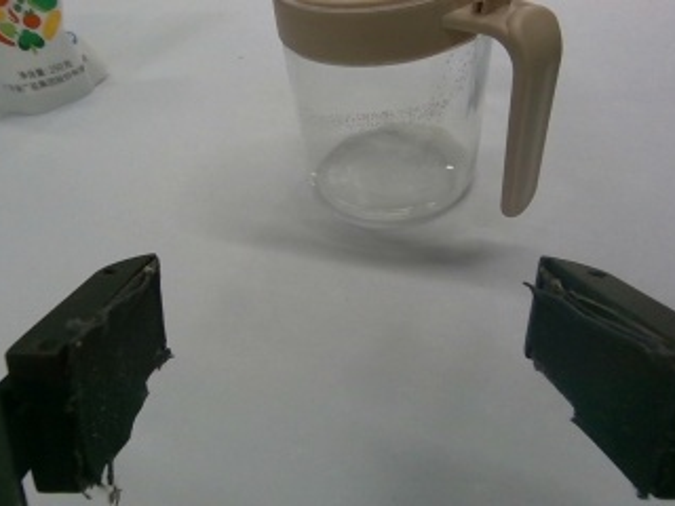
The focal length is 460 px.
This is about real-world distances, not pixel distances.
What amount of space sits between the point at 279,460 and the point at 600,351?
0.336 feet

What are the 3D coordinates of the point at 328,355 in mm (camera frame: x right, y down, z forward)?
(-4, 37, 167)

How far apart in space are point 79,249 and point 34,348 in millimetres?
179

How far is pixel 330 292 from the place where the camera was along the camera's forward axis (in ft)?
0.609

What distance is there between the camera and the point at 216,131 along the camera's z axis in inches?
10.83

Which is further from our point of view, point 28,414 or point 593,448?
point 593,448

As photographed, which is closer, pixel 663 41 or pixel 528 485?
pixel 528 485

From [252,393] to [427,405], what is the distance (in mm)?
60

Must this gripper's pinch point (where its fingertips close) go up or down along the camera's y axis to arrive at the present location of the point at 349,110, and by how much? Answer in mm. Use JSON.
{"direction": "up", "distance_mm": 59}

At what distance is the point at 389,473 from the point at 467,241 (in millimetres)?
99

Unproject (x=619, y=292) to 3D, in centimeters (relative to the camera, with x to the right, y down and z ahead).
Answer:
(4.8, 0.7, 8.2)

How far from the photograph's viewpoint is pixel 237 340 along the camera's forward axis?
174mm

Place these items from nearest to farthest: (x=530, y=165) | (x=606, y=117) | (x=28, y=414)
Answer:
(x=28, y=414), (x=530, y=165), (x=606, y=117)

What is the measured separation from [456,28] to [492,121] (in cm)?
11.9

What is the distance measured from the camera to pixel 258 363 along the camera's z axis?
6.57 inches

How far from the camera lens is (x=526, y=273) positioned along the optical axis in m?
0.183

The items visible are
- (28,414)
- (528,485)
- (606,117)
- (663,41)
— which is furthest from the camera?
(663,41)

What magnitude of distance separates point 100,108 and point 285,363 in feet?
0.833

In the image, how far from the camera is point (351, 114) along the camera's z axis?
17.1 cm

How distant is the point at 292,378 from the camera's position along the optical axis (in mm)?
162

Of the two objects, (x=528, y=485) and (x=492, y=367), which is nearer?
(x=528, y=485)

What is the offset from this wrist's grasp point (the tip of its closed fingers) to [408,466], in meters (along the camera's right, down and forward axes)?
(0.020, 0.058, 0.027)

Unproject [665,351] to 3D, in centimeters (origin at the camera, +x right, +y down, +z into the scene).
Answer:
(4.6, 1.4, 6.8)

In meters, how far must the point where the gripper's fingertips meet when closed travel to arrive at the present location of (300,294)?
0.076

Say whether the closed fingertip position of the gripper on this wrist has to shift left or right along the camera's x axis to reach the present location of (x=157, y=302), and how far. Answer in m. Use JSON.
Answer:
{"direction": "left", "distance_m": 0.036}

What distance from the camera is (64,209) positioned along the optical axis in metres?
0.240

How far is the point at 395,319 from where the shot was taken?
174 mm
